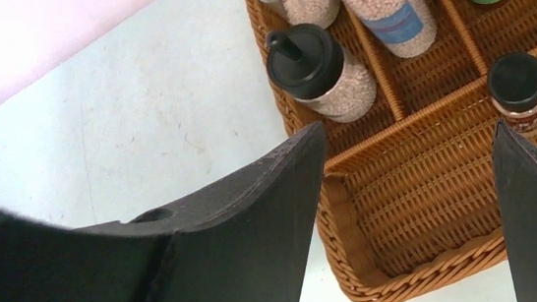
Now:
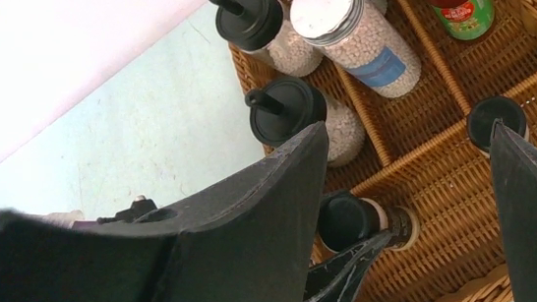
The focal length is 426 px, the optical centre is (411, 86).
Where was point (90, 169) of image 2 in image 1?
[93, 114]
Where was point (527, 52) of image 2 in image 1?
out of view
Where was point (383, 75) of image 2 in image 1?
[401, 31]
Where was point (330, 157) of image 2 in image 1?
[342, 112]
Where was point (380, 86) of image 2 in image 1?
[396, 43]
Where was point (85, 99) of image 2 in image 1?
[89, 45]
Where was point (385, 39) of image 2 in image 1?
out of view
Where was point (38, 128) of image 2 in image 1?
[41, 71]
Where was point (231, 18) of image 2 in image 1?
out of view
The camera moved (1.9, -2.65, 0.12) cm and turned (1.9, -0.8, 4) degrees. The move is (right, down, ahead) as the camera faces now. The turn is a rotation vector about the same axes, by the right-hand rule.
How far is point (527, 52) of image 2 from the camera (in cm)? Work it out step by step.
Same point in image 1: out of view, so can't triangulate
Depth by eye ≈ 41.0 cm
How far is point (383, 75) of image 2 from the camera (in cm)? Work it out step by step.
Same point in image 1: (401, 31)
Lens distortion: small
With the camera's turn undone = (401, 31) rotated by (-1.9, 0.8, -4) degrees = (404, 46)
Shift in y = 46 − 75 = -29 px
Pixels from centre = 46 − 86 = -40 px
Depth = (focal length × move down − pixels from centre × move ahead) ÷ shift = (426 × (-2.65) − (-40) × 0.12) ÷ (-29) = (-1128.9 − (-4.8)) ÷ (-29) = -1124.1 ÷ (-29) = 38.8 cm
